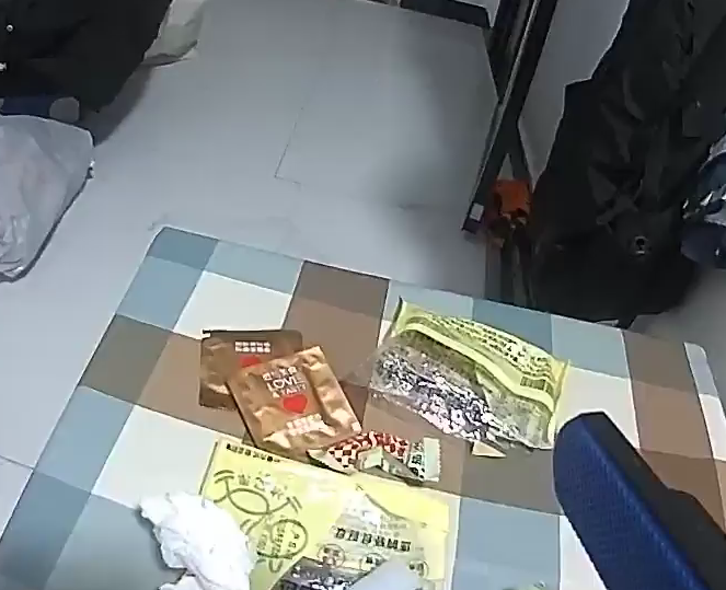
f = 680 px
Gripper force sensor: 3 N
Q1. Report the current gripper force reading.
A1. 3 N

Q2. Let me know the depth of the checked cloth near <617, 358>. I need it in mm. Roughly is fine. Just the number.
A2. 493

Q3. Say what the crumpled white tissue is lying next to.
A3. The crumpled white tissue is next to a yellow, partly clear package on the checked cloth.

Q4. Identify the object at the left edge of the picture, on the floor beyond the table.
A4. It is a pale, whitish-grey plastic bag.

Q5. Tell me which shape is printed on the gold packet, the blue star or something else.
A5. Not a blue star; a red heart.

